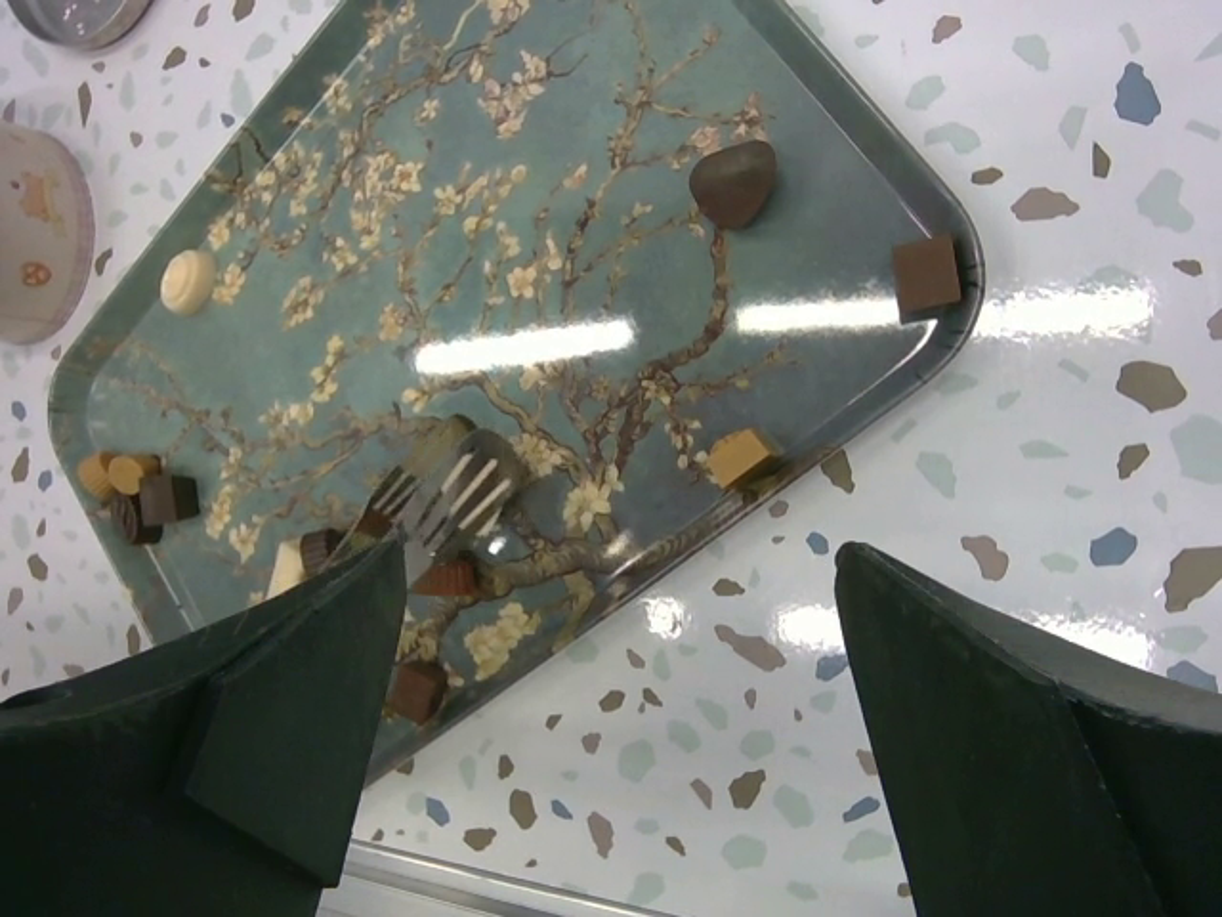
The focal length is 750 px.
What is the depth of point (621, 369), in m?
0.320
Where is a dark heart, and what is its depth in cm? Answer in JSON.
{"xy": [732, 182], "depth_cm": 27.6}
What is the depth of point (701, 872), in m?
0.323
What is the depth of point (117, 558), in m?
0.426
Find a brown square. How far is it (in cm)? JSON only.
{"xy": [927, 277], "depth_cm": 26.1}
